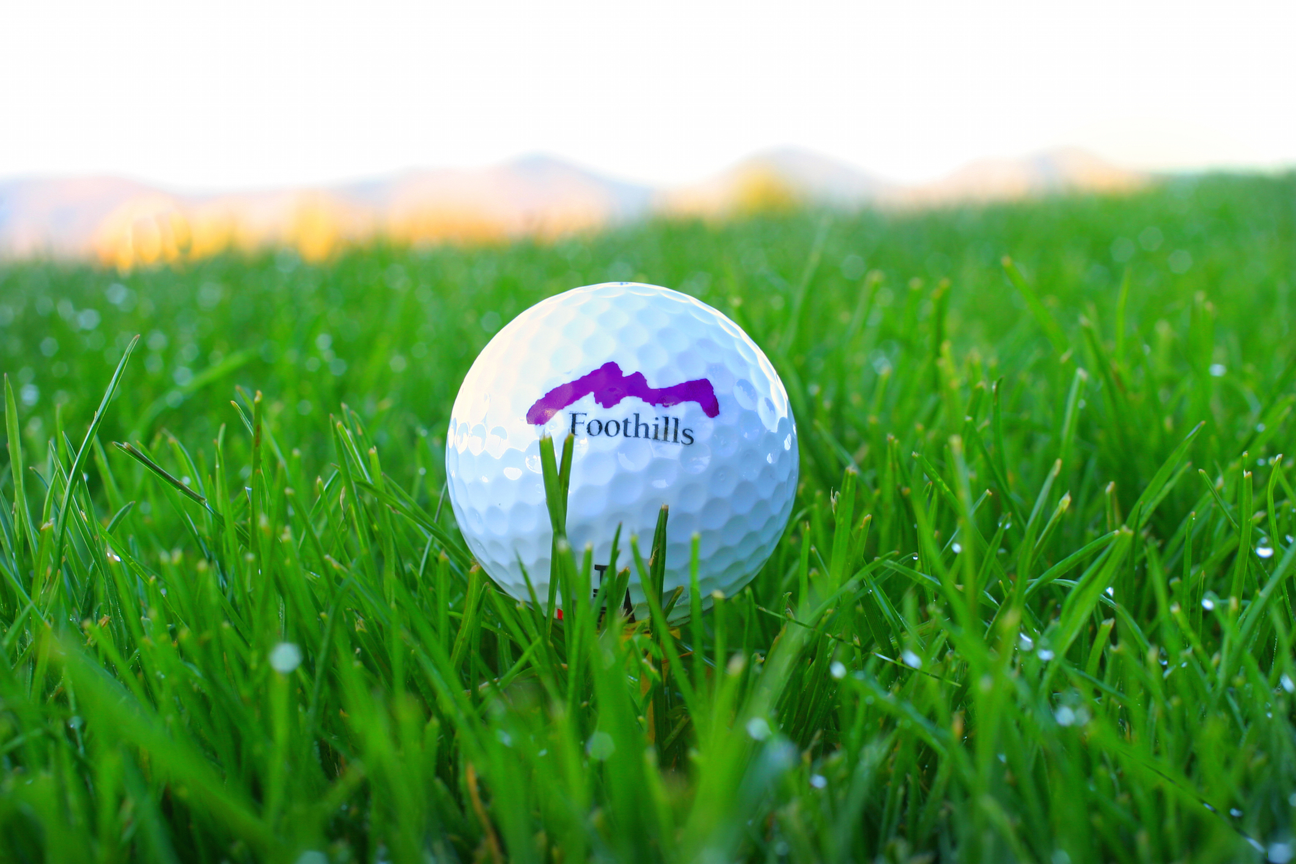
Camera distance of the white golf ball near (628, 438)? Round it. Answer: ~13 centimeters.
How much is the width of the white golf ball near (628, 438)? Round it. Answer: ~4 centimeters.
